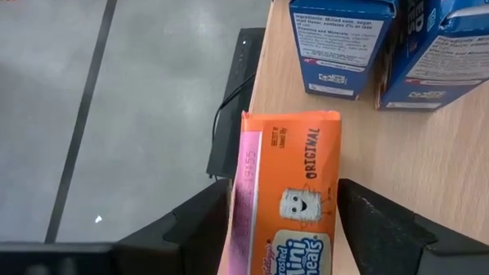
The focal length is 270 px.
Which side of the fingers is the orange box at (287,200) on, and how far over? Reply in plain English. 0.2 cm left, roughly.
What's the depth of the orange box at (287,200) in this frame? Reply in plain English. Roughly 8.7 cm.
